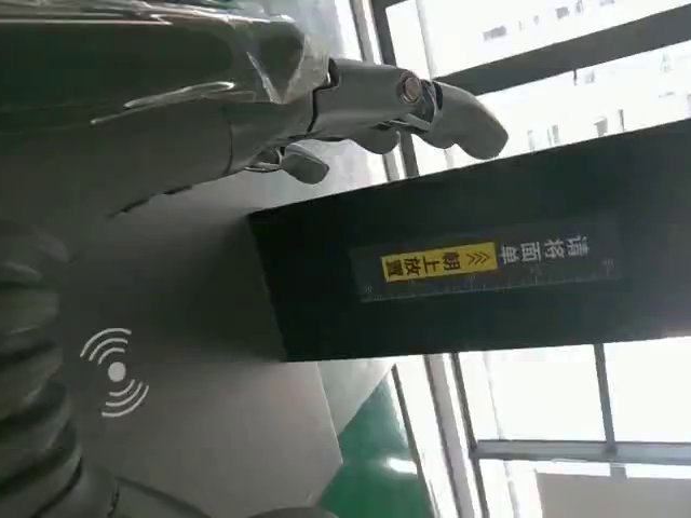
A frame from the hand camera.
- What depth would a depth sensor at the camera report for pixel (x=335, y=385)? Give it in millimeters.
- Approximately 582 millimeters.
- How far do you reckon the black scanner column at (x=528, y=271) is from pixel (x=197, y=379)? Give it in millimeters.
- Approximately 264 millimeters.
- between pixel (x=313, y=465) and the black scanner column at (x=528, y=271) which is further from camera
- Pixel (x=313, y=465).
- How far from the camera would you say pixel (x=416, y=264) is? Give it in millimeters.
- Approximately 381 millimeters.
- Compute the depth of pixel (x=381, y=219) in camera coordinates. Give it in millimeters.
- Approximately 385 millimeters.
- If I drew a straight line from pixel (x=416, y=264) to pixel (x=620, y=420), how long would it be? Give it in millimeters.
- Approximately 2219 millimeters.
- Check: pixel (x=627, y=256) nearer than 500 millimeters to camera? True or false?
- True.
